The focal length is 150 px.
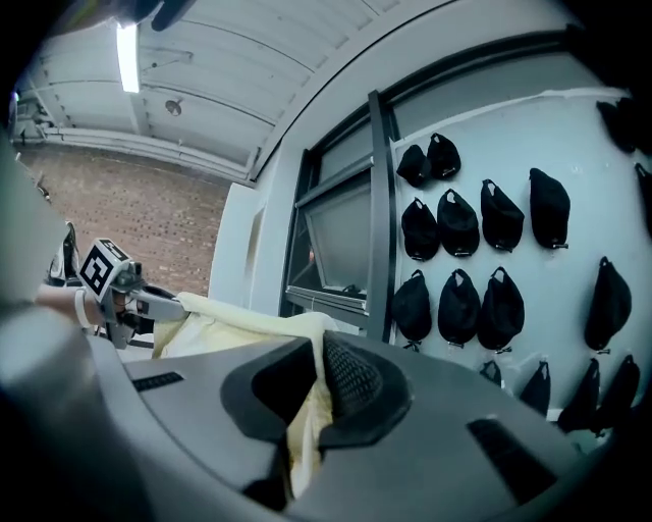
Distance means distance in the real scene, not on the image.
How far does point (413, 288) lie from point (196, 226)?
246.3 centimetres

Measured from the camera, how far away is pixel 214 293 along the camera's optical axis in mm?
989

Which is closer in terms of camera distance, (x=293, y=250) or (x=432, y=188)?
(x=432, y=188)

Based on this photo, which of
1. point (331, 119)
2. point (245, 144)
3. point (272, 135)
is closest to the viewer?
point (331, 119)

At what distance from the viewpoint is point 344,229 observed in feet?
3.675

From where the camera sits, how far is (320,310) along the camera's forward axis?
90.7 centimetres

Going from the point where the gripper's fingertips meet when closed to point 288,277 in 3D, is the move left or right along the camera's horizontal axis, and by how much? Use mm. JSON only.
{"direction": "left", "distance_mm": 289}

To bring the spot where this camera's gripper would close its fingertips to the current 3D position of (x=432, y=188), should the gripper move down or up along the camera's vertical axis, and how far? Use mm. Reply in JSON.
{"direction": "up", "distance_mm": 356}

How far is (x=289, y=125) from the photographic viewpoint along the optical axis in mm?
1300

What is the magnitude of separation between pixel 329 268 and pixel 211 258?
5.555 feet

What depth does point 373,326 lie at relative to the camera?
575mm

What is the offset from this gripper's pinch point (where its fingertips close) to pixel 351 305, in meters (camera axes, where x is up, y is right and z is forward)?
(-0.188, 0.147, 0.619)

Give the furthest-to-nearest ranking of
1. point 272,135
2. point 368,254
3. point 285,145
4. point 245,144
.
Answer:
point 245,144 > point 272,135 > point 285,145 > point 368,254

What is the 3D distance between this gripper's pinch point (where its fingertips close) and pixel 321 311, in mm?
843

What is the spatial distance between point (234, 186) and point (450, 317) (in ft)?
5.108

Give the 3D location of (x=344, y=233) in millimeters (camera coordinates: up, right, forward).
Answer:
(165, 160, 1124)

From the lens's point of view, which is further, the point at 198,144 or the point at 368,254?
the point at 198,144

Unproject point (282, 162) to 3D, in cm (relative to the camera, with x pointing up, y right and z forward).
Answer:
(93.8, -40.7, 137.6)

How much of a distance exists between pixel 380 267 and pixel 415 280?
14.6cm

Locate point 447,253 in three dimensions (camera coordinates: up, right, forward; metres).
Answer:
(0.011, 0.483, 0.501)

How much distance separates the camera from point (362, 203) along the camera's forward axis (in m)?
0.971

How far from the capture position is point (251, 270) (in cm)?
121.0

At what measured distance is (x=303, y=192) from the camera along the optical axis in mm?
1476

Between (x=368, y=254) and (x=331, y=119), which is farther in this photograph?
(x=331, y=119)

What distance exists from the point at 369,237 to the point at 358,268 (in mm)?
239

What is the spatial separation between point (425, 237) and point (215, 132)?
2575 mm

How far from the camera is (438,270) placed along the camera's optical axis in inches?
20.42
